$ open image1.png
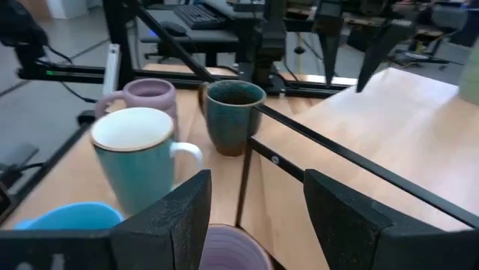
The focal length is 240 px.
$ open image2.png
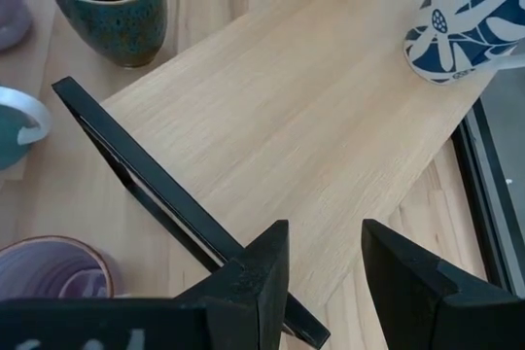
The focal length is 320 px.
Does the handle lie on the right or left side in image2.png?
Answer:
Left
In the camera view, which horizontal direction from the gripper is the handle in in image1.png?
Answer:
Left
